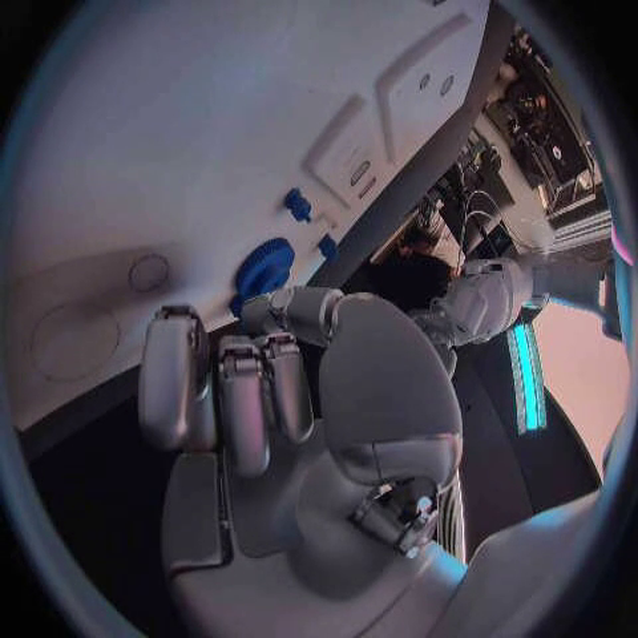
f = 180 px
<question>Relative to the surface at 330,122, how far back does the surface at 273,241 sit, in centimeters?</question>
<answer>5.9</answer>
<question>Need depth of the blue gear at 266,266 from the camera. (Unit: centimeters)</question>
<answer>14.6</answer>
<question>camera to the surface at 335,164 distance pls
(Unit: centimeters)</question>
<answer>10.9</answer>
